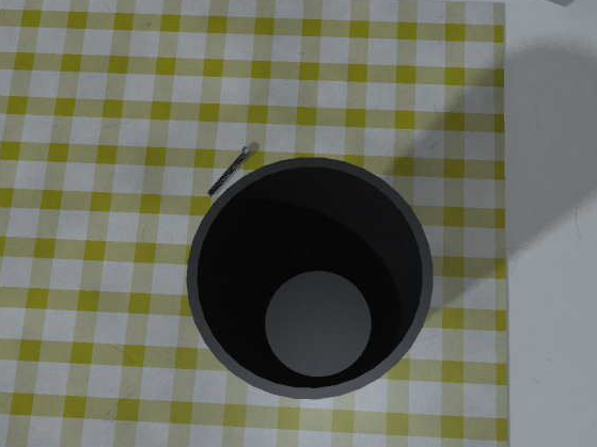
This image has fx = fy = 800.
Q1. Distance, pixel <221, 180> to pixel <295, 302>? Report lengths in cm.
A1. 6.1 centimetres

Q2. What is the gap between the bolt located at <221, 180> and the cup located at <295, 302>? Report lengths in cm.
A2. 4.6 centimetres

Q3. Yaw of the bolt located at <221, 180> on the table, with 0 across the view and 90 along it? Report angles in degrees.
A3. 51°

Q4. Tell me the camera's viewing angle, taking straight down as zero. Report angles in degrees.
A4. 15°

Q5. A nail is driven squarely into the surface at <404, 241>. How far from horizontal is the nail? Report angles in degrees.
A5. 6°

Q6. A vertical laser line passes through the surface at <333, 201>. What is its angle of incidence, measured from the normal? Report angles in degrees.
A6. 84°

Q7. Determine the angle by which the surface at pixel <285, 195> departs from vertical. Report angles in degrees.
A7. 6°

